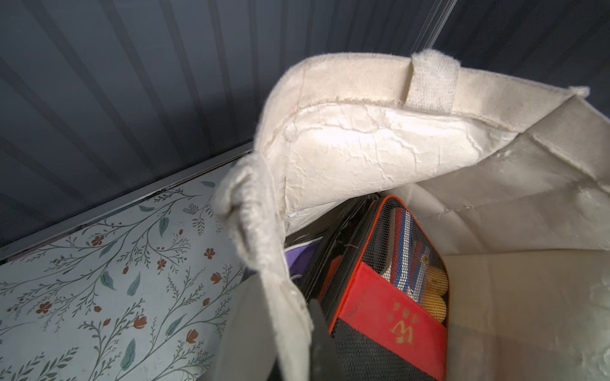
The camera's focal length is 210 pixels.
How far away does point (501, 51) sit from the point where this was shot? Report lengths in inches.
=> 20.3in
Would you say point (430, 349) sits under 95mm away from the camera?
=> No
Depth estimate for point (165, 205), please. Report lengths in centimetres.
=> 38.3cm
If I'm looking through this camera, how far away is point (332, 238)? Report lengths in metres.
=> 0.206m
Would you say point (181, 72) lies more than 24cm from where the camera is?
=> Yes
